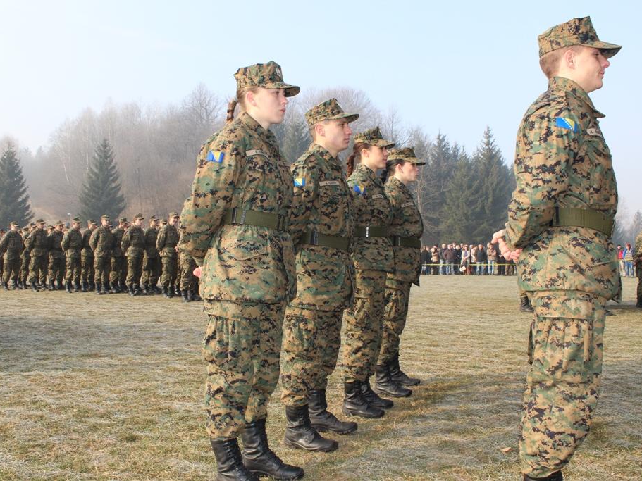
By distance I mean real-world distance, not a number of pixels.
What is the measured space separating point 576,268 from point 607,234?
285 millimetres

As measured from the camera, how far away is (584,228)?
9.81 feet

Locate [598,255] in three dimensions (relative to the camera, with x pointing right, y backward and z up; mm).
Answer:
(1351, -2960, -75)

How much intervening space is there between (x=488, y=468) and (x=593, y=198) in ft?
5.75

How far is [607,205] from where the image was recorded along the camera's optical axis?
3035mm

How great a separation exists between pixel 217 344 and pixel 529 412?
1.63 m

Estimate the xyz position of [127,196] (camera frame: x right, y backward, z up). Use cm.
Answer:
(-2028, -6326, 459)

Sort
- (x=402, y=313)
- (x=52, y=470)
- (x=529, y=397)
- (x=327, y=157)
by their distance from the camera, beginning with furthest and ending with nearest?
(x=402, y=313) > (x=327, y=157) > (x=52, y=470) > (x=529, y=397)

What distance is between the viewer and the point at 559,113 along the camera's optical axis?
2.99 metres

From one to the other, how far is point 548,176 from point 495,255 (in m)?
32.1

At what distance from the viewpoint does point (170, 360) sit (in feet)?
22.3

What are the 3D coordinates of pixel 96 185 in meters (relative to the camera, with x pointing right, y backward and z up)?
(-19.26, -51.74, 4.72)

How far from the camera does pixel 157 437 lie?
4135 millimetres

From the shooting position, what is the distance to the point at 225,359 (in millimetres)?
3260

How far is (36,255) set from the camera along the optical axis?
1724 centimetres

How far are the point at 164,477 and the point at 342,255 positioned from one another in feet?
6.16

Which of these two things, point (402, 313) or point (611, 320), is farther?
point (611, 320)

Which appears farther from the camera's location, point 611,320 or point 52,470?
point 611,320

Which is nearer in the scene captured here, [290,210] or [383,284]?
[290,210]

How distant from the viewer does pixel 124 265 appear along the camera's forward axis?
16.8 metres

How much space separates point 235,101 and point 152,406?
263 centimetres

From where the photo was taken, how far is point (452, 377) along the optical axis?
241 inches

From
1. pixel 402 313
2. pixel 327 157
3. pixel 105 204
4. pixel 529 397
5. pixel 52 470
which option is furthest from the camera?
pixel 105 204
